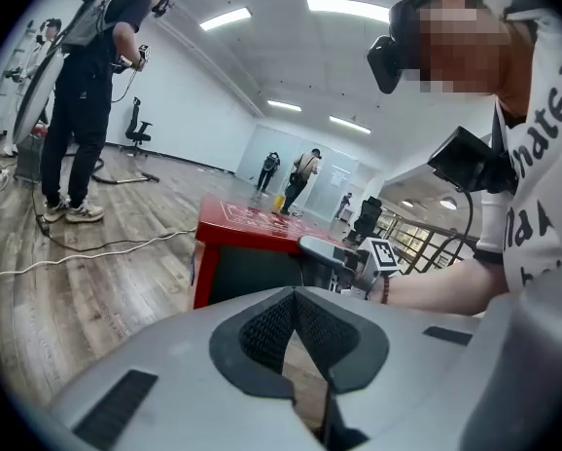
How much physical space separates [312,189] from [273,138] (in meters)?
2.52

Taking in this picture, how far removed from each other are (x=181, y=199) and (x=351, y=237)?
11.093 feet

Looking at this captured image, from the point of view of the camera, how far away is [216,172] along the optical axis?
169.90 inches

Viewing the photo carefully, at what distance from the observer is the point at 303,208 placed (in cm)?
511.9

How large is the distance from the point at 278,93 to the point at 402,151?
188.59 inches

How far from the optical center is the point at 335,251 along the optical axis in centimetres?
20.8

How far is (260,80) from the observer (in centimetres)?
380.6

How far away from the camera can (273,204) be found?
365.4cm

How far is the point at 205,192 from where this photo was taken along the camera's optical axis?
2156 millimetres

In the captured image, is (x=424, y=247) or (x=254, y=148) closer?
(x=424, y=247)

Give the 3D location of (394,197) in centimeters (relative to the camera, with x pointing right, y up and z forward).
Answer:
(502.2, 120.4, 543.2)

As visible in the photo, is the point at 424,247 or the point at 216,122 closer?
the point at 424,247

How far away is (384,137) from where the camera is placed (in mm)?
3840

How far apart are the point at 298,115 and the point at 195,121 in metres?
3.63

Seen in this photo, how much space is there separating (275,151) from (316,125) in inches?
71.35

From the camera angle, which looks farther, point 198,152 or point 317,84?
point 198,152

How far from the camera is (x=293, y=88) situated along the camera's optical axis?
3691mm

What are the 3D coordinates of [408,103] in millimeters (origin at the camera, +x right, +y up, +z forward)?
(2983, 2846, 2072)

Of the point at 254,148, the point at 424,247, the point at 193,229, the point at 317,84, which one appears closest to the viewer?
the point at 193,229

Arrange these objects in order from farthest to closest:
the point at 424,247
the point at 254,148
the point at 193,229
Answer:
the point at 254,148 > the point at 424,247 > the point at 193,229

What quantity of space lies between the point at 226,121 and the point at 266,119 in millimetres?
1709

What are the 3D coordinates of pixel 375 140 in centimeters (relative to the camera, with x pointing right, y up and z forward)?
(322.6, 288.5, 400.3)

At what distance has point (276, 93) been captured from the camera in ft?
13.91
